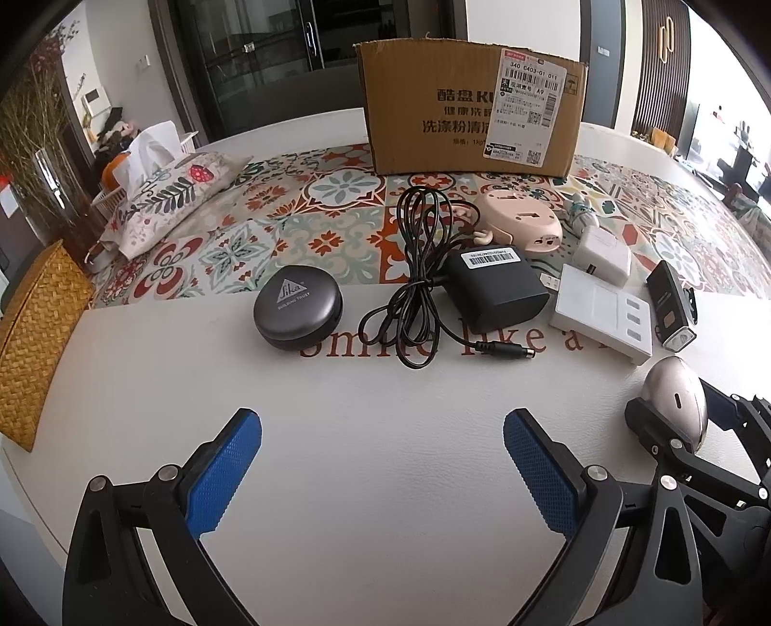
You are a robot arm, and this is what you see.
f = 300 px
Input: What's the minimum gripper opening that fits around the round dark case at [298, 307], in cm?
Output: 5.4
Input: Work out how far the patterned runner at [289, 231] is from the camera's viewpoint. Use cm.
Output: 25.1
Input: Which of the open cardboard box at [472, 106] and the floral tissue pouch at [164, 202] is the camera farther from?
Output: floral tissue pouch
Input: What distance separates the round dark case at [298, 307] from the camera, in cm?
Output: 15.9
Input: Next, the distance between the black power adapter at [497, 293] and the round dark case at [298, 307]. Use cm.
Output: 10.7
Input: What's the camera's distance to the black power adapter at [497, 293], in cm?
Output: 14.6
